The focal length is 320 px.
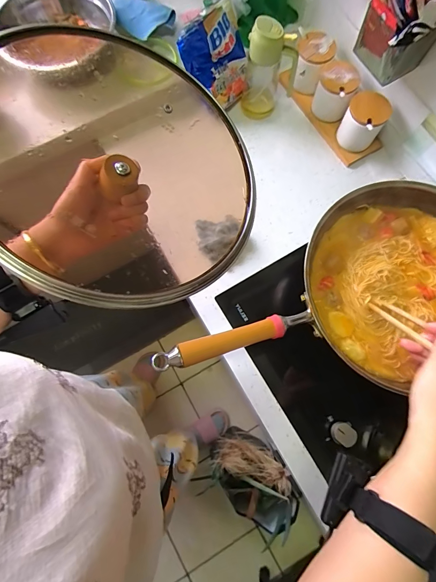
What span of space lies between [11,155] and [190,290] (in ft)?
1.860

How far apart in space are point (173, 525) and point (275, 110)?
150.3 cm

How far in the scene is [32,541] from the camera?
181mm

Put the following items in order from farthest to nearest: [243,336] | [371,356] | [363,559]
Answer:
[371,356] > [243,336] > [363,559]

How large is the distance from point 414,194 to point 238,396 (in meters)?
1.064

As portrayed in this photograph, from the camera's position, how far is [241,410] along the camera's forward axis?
1.338 metres

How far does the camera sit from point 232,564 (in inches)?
48.23

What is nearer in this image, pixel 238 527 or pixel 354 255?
pixel 354 255

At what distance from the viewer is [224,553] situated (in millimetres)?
1261

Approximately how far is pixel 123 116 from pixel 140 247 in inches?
19.27

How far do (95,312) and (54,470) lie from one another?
1205mm

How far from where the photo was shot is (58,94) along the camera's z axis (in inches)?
25.66

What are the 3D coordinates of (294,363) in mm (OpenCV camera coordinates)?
(205, 192, 847)

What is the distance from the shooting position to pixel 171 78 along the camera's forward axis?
67.5 cm

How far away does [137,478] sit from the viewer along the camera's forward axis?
0.985 ft

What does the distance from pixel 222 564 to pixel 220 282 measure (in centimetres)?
123.8

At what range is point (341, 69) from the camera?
25.79 inches

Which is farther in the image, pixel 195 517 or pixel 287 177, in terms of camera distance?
pixel 195 517

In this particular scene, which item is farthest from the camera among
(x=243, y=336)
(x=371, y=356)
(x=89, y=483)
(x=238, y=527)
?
(x=238, y=527)

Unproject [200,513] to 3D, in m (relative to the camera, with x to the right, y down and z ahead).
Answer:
(-0.073, 0.906, 1.294)

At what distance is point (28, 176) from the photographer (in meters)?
0.696

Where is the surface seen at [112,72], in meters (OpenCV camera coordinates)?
(-0.218, -0.449, 0.653)

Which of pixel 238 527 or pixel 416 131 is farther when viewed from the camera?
pixel 238 527
